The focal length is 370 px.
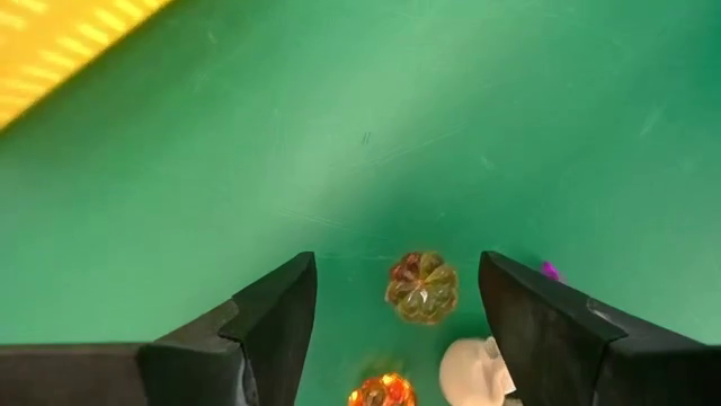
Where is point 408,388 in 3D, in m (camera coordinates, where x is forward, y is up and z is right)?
(0.117, -0.059, 0.014)

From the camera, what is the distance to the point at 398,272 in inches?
4.61

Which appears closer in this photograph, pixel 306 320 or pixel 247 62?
pixel 306 320

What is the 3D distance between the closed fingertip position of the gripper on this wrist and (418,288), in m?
0.013

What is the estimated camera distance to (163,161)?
117 millimetres

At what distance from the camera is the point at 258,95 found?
11.8 cm

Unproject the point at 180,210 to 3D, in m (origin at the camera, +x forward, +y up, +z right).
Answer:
(0.116, -0.001, -0.059)

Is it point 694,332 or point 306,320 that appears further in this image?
point 694,332

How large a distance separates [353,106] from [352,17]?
0.029m

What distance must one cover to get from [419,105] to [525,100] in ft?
0.114

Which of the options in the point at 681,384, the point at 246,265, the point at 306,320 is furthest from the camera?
the point at 246,265

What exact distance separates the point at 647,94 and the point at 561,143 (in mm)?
34

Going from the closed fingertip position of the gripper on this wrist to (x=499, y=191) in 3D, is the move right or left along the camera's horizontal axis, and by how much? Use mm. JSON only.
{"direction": "right", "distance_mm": 34}

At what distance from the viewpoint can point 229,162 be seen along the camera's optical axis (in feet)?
0.383

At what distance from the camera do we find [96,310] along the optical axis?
0.115 metres

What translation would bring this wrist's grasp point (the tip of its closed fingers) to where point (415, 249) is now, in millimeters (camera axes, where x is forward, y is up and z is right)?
(8, 5, 6)

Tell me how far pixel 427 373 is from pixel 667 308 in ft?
0.267

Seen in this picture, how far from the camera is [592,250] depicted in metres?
0.118

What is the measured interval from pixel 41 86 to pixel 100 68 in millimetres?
17

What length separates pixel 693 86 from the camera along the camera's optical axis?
120 millimetres

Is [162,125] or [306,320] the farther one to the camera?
[162,125]

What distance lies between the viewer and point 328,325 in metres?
0.117

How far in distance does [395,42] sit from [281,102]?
1.66 inches

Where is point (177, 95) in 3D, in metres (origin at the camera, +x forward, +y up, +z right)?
(0.117, 0.036, -0.060)

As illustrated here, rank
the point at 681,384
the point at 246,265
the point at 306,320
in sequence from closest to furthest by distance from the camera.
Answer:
1. the point at 681,384
2. the point at 306,320
3. the point at 246,265

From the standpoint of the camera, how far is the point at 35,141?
4.57 inches

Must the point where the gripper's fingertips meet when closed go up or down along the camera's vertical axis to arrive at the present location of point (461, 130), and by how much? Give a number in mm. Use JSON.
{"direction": "up", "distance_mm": 44}
